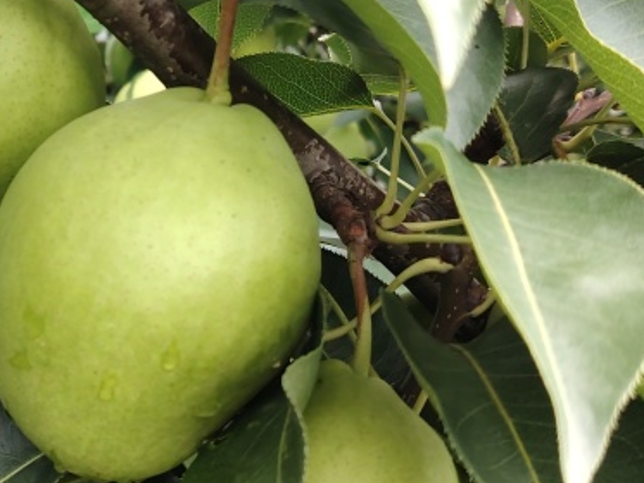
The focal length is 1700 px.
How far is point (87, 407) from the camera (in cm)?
32.1
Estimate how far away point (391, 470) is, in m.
0.324
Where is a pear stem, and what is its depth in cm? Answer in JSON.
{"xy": [227, 33], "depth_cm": 33.2}
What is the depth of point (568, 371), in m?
0.252
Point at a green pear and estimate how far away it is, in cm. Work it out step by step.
Position in the image: (149, 280)
Edges: (56, 461), (233, 107)
Span in the image = √((233 - 56)² + (461 - 107)²) = 396 px
Physical span ≈ 7.4 cm
Depth = focal length · physical span / span in the image = 1700 · 7.4 / 396 = 31.8 cm
